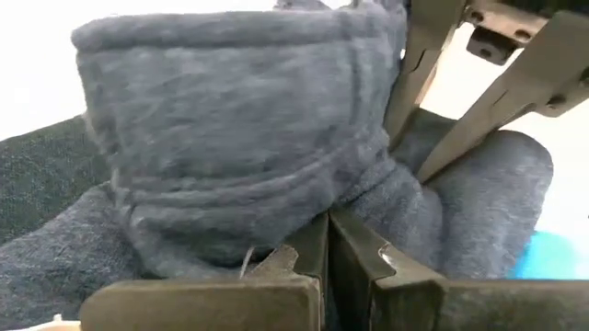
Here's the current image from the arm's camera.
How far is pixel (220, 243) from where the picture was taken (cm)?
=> About 9.9 centimetres.
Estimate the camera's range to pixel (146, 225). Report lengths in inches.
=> About 3.8 inches.
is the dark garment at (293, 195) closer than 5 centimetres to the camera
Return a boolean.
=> False
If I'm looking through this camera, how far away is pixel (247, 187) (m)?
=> About 0.095 metres.
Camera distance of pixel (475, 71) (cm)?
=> About 31.6 centimetres.
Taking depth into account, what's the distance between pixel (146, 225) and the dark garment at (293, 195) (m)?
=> About 0.049 metres.
